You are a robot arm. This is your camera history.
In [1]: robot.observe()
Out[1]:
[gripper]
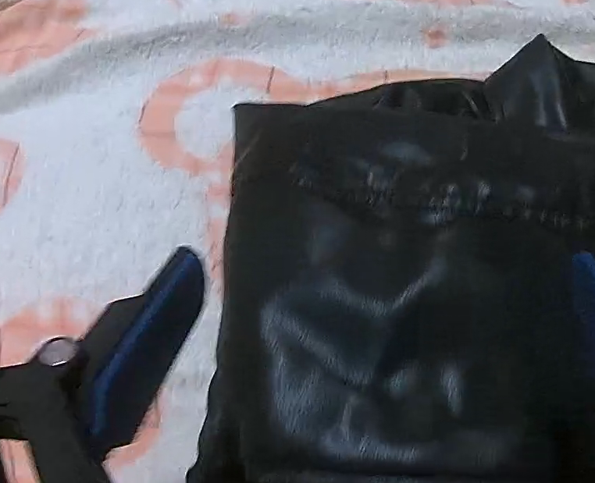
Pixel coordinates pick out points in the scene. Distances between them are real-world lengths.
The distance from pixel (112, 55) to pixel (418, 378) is 0.260m.
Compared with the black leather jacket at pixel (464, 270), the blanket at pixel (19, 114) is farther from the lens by 0.072m.
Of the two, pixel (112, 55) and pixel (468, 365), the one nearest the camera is pixel (468, 365).
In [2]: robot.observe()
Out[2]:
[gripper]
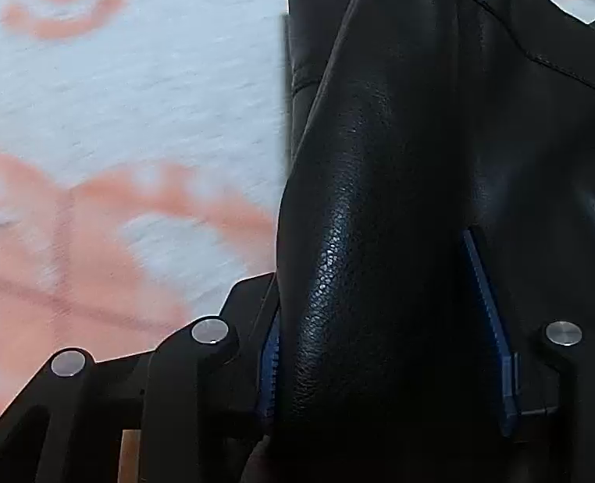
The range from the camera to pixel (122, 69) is 0.159m.
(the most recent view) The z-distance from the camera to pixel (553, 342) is 0.067m.
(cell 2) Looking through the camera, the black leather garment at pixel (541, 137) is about 0.135m away.
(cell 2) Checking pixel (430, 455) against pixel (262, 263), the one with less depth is pixel (430, 455).
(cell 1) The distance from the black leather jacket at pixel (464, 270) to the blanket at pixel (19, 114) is 0.266m.
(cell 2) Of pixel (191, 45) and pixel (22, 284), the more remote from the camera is pixel (191, 45).
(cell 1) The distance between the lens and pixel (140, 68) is 0.282m.
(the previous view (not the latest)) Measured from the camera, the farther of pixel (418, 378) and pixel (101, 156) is pixel (101, 156).
